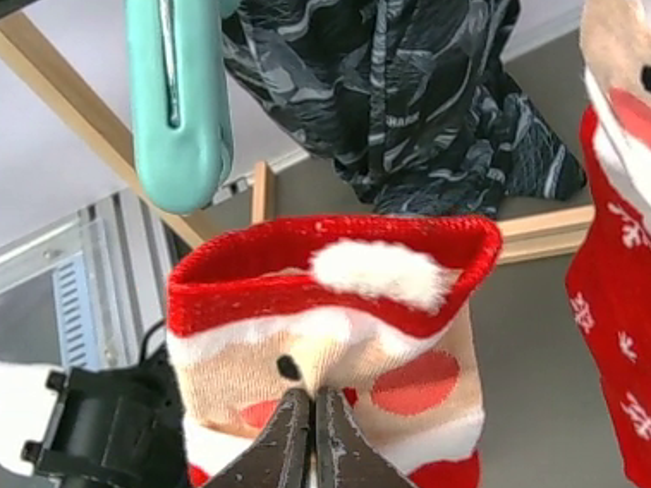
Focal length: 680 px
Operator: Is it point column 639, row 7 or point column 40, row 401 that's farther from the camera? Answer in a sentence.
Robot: Comparing how far point column 639, row 7 and point column 40, row 401 are from the camera, the farther is point column 40, row 401.
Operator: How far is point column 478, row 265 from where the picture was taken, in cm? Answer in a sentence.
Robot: Point column 478, row 265 appears at a camera distance of 13.0 cm.
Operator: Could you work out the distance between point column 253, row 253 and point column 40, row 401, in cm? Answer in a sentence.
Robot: Going straight from point column 253, row 253 to point column 40, row 401 covers 34.3 cm.
